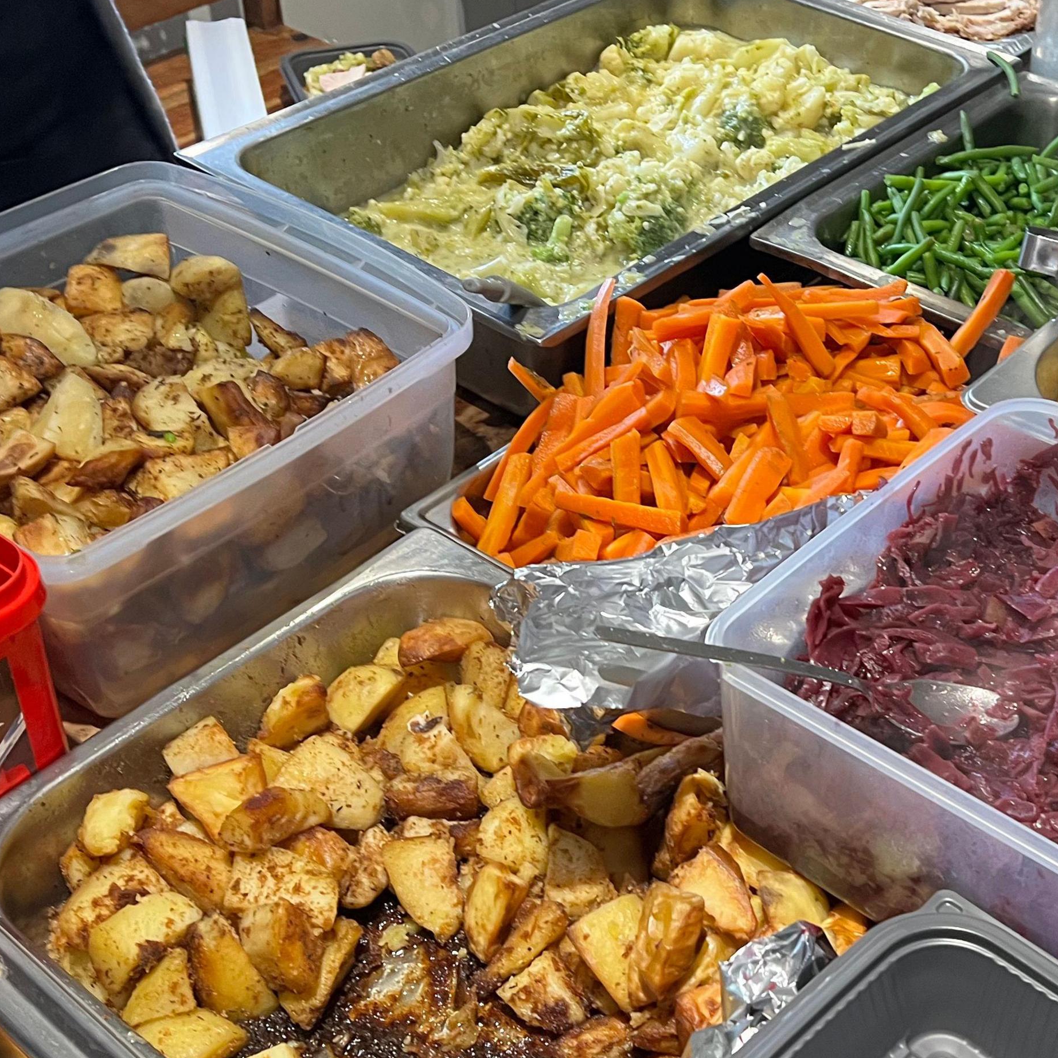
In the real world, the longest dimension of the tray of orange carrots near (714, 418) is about 33.2cm.
